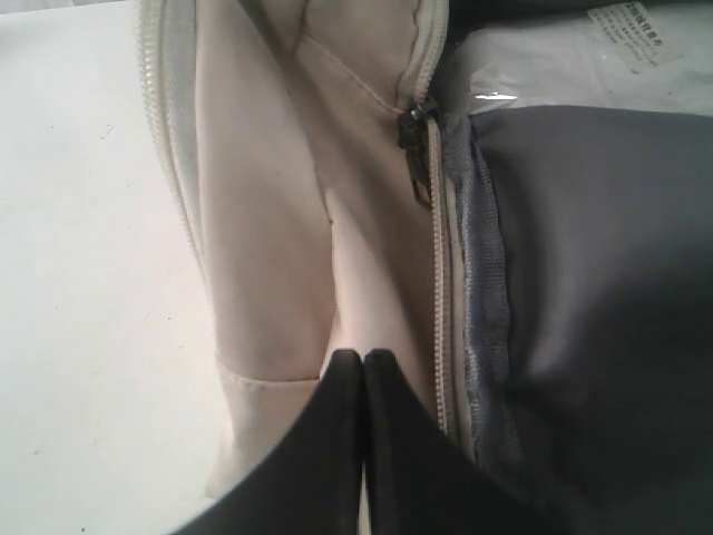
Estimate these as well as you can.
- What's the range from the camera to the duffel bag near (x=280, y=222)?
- 13.5 cm.
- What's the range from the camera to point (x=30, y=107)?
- 50.4 cm.
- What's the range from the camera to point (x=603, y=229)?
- 12.7 cm.
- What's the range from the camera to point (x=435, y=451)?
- 7.7 cm.
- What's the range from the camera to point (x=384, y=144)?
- 17.1 cm.
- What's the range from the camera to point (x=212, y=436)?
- 25.1 cm.
